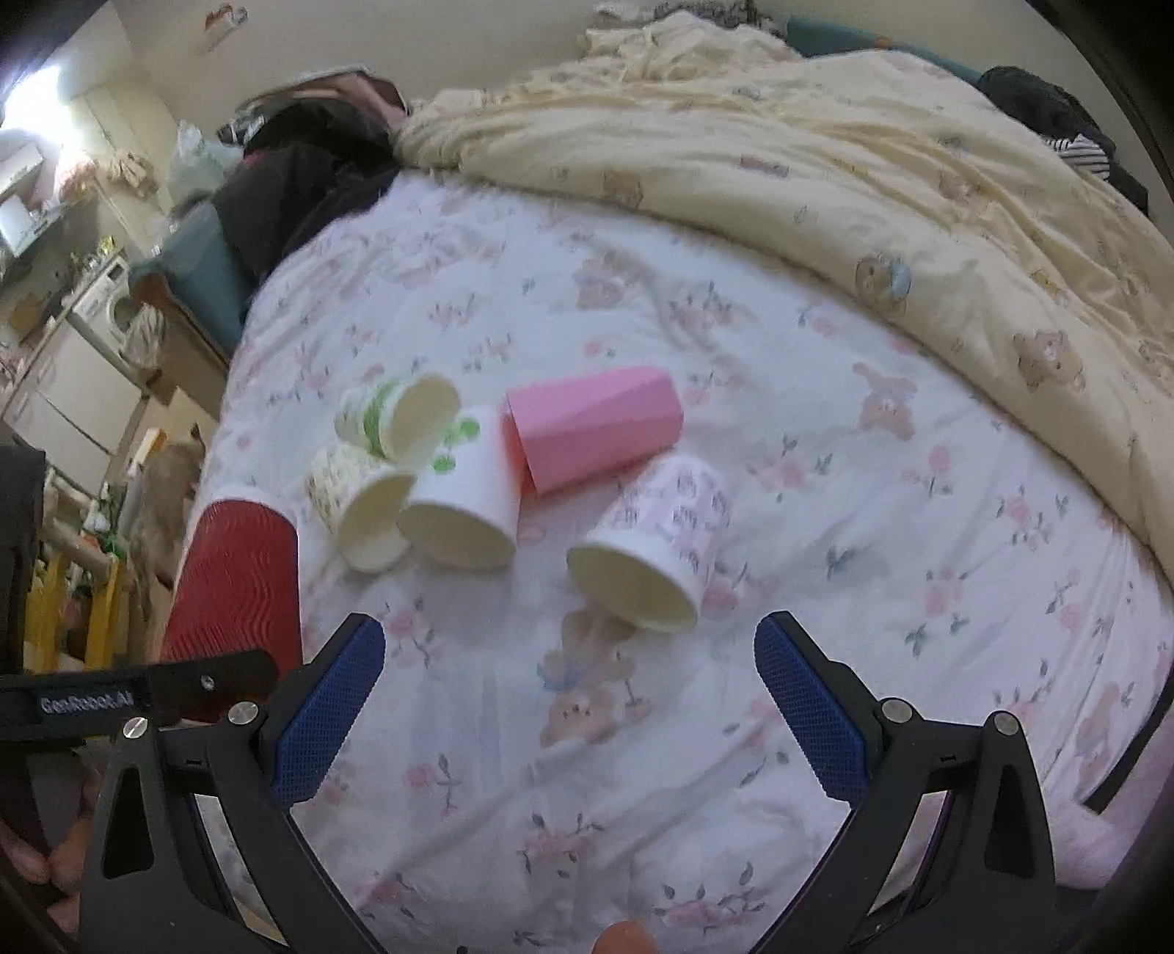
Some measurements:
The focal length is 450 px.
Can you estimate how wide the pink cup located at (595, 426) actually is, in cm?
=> around 5.9 cm
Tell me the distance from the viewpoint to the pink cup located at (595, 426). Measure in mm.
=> around 248 mm
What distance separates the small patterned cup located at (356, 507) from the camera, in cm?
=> around 24.3 cm
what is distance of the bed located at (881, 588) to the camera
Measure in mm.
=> around 201 mm
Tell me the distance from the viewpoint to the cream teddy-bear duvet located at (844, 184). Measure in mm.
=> around 312 mm
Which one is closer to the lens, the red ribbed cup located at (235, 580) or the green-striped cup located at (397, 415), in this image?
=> the red ribbed cup
